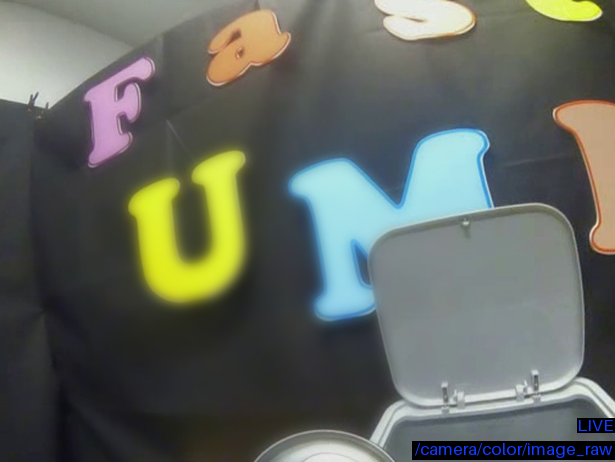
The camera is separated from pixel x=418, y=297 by thirty-four centimetres.
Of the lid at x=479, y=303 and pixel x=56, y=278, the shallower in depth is the lid at x=479, y=303.
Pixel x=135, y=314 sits seventy-nine centimetres from the camera.
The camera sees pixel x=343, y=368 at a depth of sixty-three centimetres.
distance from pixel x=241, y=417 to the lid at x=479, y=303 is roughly fifty-eight centimetres
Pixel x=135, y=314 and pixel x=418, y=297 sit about sixty-eight centimetres from each other.
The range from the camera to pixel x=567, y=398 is twenty-eight centimetres.
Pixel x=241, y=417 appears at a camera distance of sixty-nine centimetres.
